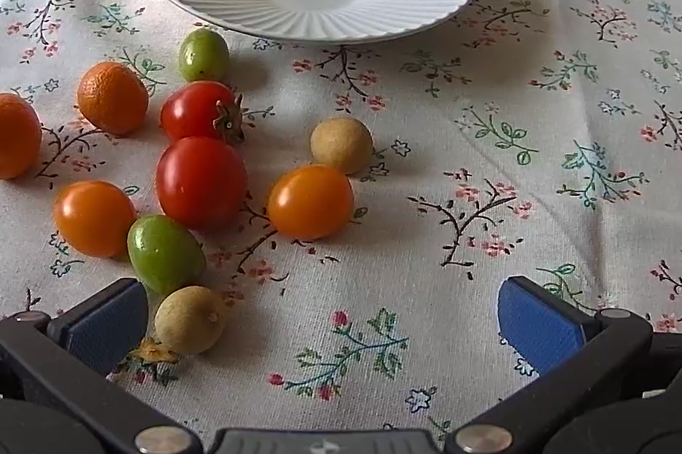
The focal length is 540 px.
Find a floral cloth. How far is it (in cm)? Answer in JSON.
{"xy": [588, 135], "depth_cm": 25.5}
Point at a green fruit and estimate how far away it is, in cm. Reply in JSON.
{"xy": [166, 257], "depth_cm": 19.1}
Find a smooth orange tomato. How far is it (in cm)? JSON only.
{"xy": [312, 201], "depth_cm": 20.5}
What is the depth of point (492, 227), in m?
0.224
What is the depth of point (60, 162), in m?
0.241
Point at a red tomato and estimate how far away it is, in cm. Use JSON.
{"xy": [199, 171], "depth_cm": 20.6}
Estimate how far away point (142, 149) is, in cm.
24.7
